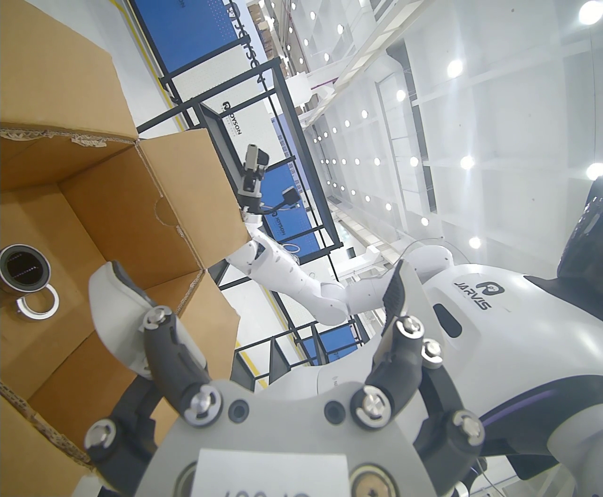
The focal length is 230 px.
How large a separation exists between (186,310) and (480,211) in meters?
5.528

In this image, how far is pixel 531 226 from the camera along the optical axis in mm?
3591

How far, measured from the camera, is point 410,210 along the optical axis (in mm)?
5484

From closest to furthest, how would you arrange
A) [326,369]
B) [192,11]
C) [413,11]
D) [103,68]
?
[103,68], [326,369], [192,11], [413,11]

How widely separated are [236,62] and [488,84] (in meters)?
3.949

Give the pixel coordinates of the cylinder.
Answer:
[23, 269]

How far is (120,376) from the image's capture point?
202 millimetres

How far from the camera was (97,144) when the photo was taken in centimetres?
26.0

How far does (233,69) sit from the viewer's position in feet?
8.249

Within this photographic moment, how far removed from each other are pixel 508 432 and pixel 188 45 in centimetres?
359.0

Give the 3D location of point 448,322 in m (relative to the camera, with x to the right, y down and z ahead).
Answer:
(0.243, 0.107, 0.334)

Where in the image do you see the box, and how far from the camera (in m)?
[93,212], 0.356 m

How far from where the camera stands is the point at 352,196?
6.744m

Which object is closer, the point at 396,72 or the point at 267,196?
the point at 267,196

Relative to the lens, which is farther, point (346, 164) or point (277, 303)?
point (346, 164)

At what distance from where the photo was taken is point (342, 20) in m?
4.146

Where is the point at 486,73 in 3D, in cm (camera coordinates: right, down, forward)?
(310.9, -281.1, 321.2)

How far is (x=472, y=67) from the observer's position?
10.992 feet

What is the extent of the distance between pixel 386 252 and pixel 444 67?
154.94 inches
